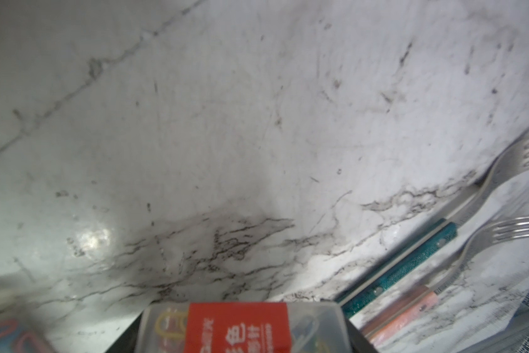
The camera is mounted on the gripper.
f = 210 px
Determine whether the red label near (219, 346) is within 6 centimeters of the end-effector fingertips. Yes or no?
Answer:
Yes.
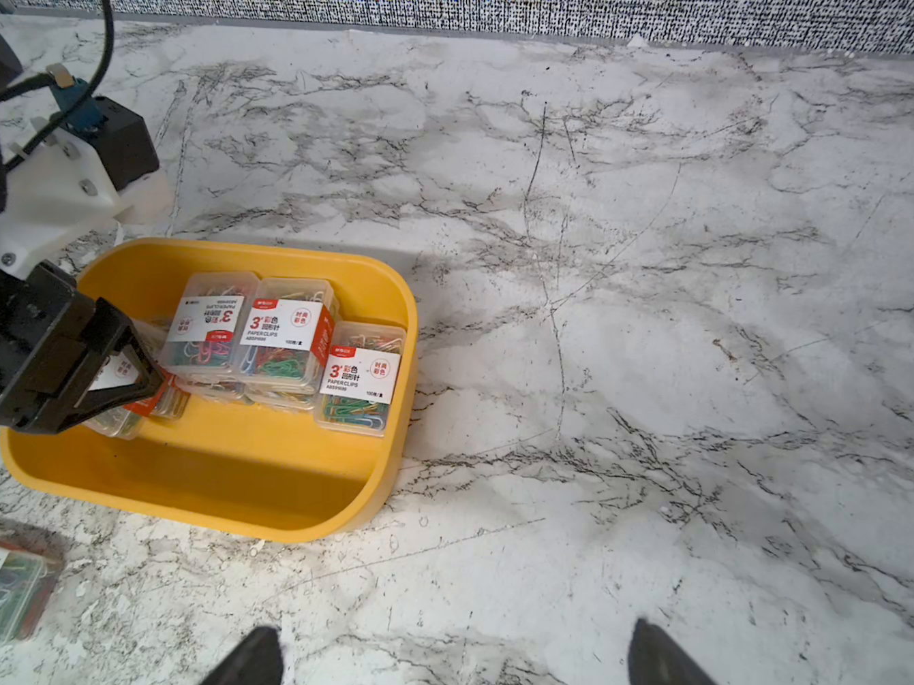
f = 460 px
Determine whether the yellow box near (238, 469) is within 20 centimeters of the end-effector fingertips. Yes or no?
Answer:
No.
